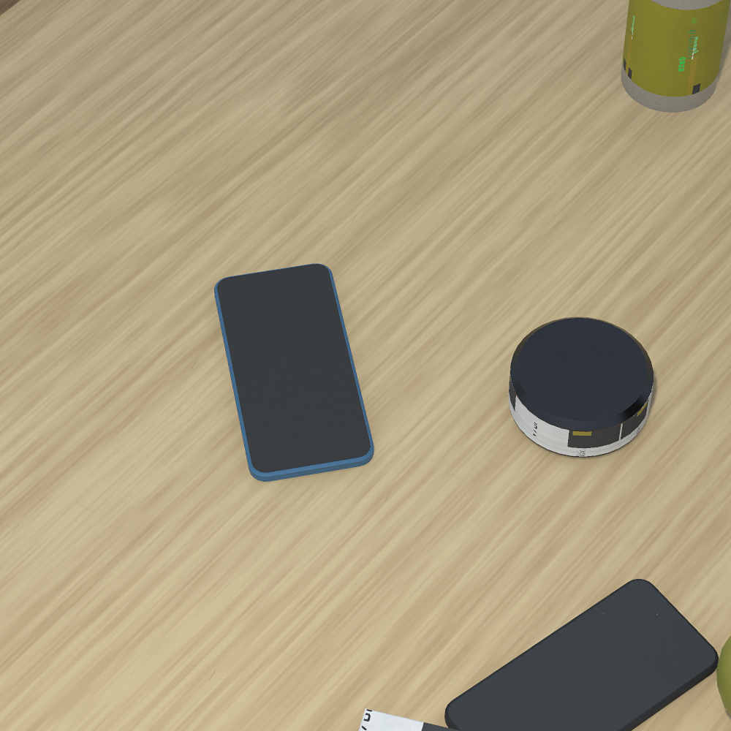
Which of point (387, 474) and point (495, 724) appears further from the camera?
point (387, 474)

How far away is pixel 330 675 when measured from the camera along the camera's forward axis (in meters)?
1.201

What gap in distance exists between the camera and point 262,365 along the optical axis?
1322 mm

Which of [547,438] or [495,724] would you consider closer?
[495,724]

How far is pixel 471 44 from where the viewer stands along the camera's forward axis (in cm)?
150.1

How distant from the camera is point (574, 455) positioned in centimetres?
128.2

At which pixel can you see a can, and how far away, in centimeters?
(580, 387), 127.6 centimeters

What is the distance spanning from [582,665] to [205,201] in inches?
16.40

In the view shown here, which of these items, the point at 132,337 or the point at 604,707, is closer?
the point at 604,707

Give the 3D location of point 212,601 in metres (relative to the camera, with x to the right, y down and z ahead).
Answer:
(-0.087, 0.134, 1.230)

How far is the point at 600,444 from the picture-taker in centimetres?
127.4

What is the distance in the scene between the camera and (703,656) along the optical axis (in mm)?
1196

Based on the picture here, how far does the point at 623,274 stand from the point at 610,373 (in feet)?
0.370

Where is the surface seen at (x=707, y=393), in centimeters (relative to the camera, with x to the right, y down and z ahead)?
(20.8, 1.7, 131.6)

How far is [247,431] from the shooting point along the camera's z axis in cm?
129.2

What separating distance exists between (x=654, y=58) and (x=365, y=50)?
0.204m

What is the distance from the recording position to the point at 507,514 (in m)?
1.264

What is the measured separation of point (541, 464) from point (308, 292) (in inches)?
7.43
